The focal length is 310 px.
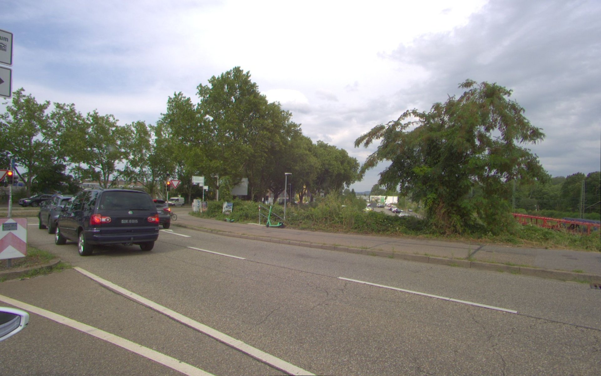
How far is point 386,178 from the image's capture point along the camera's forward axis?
12.8 meters

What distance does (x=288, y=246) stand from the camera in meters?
10.8

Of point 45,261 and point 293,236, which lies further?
point 293,236

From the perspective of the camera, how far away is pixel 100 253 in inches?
321

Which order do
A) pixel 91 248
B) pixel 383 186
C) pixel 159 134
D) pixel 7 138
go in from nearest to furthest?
pixel 91 248 < pixel 383 186 < pixel 7 138 < pixel 159 134

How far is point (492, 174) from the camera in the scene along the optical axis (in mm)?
11035

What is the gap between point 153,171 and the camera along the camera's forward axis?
231 feet

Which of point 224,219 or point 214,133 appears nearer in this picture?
point 224,219

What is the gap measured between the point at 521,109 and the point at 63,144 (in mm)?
53877

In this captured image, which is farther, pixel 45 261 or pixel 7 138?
pixel 7 138

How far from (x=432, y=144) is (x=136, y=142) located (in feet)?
181

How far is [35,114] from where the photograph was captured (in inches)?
1625

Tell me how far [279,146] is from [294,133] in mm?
22087

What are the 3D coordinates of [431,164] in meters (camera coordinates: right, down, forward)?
(5.30, -1.16, 12.44)

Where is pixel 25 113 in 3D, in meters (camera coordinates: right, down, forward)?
(-37.70, -10.53, 42.03)

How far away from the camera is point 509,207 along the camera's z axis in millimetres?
11182

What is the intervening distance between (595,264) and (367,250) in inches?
209

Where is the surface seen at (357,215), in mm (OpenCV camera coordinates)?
(2743, 999, 14803)

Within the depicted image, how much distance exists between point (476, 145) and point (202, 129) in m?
39.9

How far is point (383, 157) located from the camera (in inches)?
441

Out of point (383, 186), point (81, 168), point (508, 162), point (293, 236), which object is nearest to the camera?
point (508, 162)

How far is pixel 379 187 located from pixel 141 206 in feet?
31.1

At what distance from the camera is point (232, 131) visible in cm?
4424
